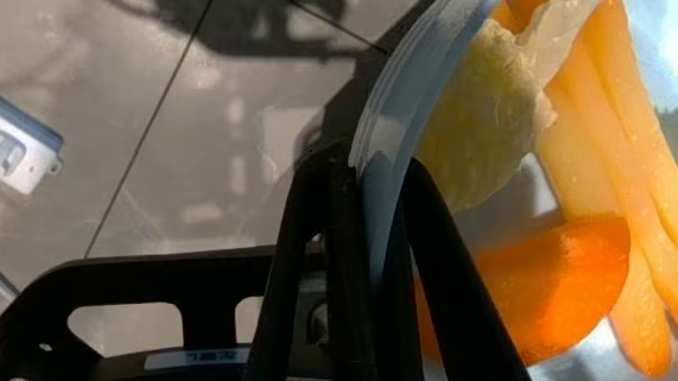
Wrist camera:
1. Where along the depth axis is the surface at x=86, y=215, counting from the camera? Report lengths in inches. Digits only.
29
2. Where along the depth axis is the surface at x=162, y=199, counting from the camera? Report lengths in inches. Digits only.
29
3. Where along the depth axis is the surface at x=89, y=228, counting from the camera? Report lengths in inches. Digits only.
30
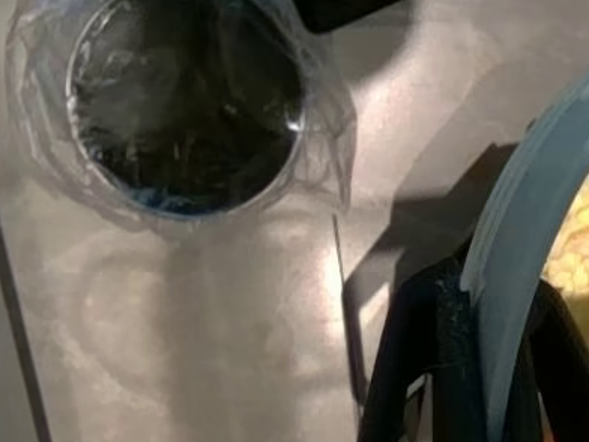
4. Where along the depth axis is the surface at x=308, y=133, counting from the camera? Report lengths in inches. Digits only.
32
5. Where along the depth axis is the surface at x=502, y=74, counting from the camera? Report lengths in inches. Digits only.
43
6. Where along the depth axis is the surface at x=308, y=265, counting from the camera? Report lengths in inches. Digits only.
44
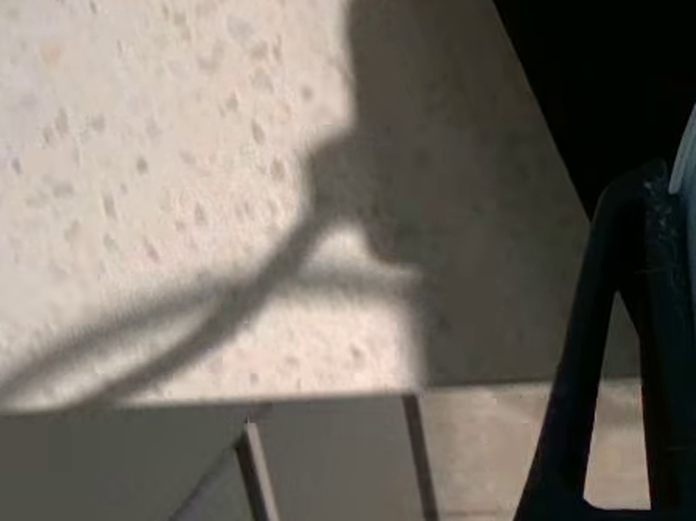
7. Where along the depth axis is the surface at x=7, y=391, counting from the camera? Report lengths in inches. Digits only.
10
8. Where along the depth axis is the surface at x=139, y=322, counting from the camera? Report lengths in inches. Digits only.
10
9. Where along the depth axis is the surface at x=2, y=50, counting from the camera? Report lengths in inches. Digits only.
9
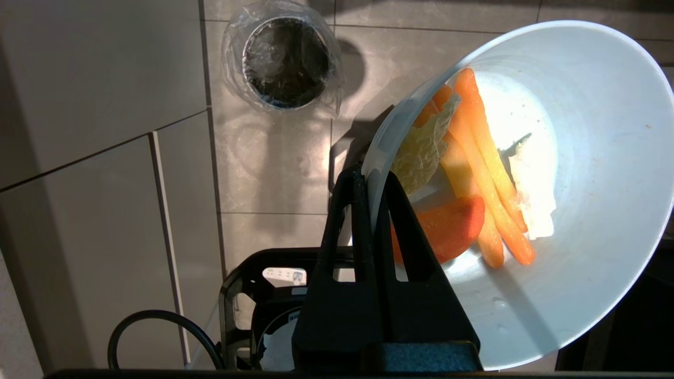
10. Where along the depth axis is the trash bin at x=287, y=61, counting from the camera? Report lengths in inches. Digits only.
31
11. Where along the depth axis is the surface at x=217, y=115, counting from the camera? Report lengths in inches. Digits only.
41
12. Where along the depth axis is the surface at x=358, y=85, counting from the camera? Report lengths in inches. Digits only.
41
